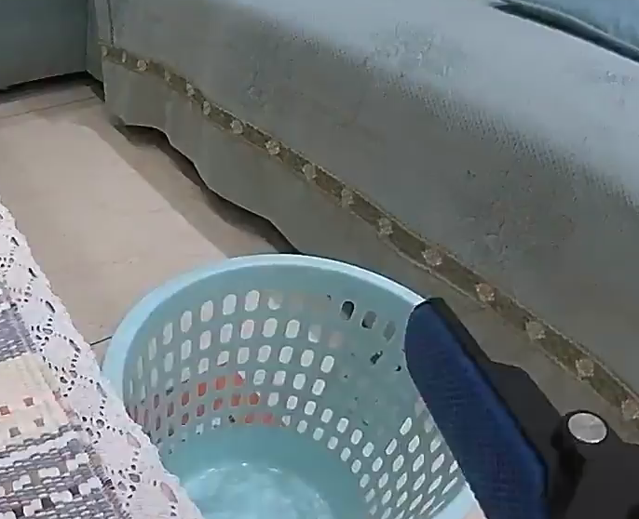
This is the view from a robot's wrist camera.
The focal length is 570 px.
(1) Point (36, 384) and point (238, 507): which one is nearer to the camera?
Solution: Point (36, 384)
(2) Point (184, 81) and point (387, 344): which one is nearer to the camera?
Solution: Point (387, 344)
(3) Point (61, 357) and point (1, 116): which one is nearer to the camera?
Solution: Point (61, 357)
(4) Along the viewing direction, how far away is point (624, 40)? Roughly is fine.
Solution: 75 cm
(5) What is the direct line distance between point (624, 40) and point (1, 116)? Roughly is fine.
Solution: 132 cm
